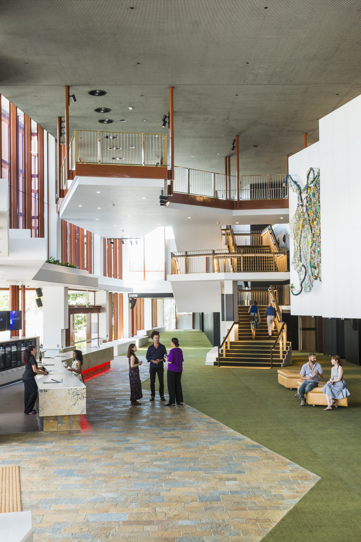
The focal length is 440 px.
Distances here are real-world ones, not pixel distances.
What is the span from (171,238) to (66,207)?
68.4ft

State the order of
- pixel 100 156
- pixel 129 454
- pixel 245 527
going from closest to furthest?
pixel 245 527
pixel 129 454
pixel 100 156

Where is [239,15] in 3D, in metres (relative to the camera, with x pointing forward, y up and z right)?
(9.22, 5.30, 1.22)

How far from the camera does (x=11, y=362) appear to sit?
1390 centimetres

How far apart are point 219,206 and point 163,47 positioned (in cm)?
739

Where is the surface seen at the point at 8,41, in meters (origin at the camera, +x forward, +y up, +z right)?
(10.05, 5.18, -3.89)

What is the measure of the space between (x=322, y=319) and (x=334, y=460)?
16.9 metres

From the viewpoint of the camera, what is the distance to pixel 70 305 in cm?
2125

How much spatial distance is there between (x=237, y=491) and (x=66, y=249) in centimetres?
1748

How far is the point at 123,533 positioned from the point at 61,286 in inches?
536

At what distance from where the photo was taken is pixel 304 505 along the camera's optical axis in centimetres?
483

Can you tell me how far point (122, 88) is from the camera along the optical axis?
1252 cm

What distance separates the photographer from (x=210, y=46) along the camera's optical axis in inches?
407

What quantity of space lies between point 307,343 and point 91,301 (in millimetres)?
12016

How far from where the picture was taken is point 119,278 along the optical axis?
32.0 m

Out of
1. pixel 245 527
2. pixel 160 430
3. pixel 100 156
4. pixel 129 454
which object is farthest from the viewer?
pixel 100 156

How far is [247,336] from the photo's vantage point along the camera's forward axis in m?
19.9

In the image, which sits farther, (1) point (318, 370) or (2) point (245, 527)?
(1) point (318, 370)

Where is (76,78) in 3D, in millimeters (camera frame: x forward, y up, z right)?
(11984, 5184, -2800)

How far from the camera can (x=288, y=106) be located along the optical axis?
13711 millimetres

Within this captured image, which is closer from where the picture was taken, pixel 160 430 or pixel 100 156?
pixel 160 430

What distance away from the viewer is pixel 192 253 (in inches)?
871

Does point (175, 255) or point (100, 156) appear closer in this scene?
point (100, 156)
